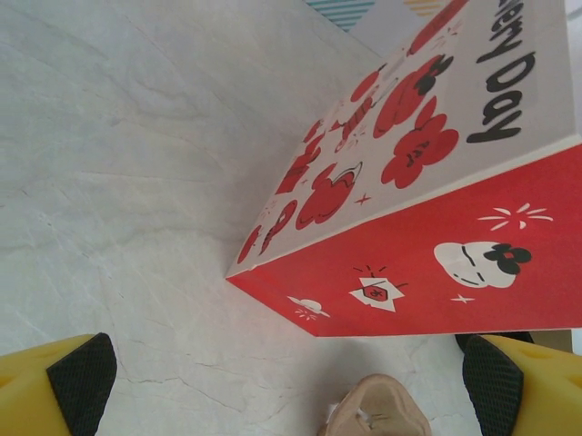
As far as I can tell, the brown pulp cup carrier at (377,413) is 332 millimeters from the camera.
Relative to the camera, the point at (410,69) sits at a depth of 227 millimeters.
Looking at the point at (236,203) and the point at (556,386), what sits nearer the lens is the point at (556,386).
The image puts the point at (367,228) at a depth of 171 millimeters.
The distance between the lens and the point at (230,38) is 387 millimeters.
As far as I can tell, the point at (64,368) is 75 millimeters from the camera.
